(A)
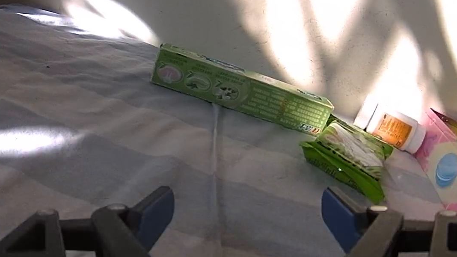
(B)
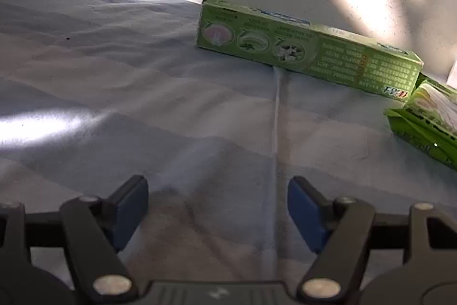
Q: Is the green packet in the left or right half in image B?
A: right
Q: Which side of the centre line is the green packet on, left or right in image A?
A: right
